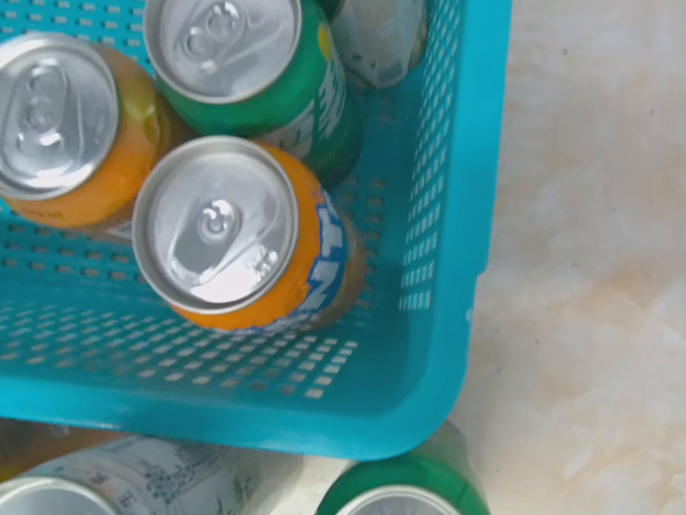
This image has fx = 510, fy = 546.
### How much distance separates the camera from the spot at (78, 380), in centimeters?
I'd say 19.8 cm.

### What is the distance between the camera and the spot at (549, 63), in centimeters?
Looks like 27.2 cm.

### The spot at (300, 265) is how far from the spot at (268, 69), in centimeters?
Around 6.3 cm.

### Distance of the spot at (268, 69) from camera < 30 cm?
Yes.

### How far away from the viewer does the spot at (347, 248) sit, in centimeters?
20.9 cm, roughly.

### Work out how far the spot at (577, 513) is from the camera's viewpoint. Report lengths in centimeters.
Approximately 24.8 cm.

